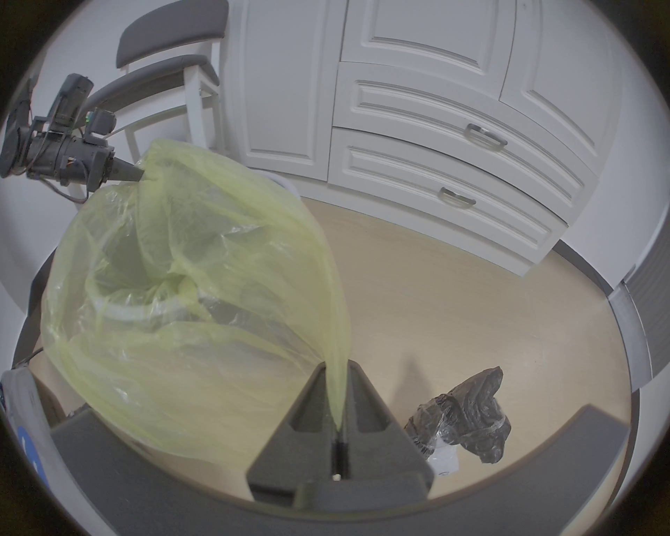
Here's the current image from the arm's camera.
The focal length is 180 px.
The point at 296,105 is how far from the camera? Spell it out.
Sixteen inches
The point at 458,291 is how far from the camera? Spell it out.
Seventeen inches
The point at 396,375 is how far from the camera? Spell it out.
Eleven inches
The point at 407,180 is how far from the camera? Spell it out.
Eighteen inches
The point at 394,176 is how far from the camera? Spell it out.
Nineteen inches
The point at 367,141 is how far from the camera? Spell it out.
Seventeen inches
